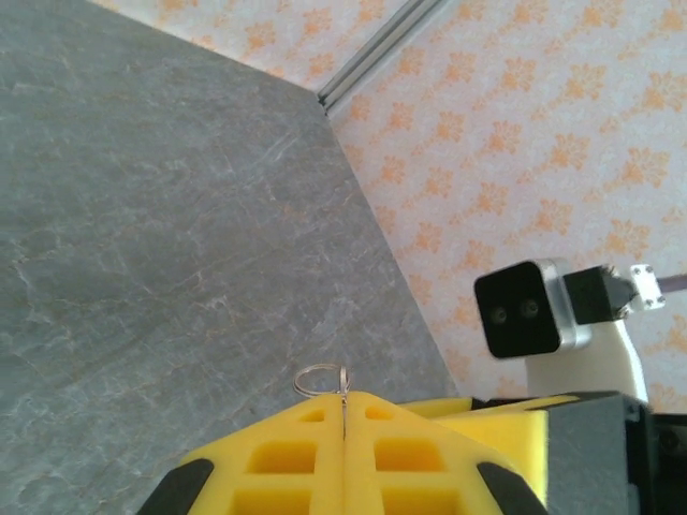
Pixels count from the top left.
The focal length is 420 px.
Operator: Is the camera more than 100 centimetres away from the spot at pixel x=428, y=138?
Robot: No.
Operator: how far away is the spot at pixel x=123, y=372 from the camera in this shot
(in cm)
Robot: It's 30.4 centimetres away.
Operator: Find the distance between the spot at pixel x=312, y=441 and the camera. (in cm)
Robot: Roughly 7.0 centimetres from the viewpoint.
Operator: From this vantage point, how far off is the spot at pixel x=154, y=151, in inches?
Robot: About 16.8 inches.
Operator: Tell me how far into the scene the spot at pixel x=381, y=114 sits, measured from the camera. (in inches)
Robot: The camera is 30.7 inches from the spot at pixel x=381, y=114.
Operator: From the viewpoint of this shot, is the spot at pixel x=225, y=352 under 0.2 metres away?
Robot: No.
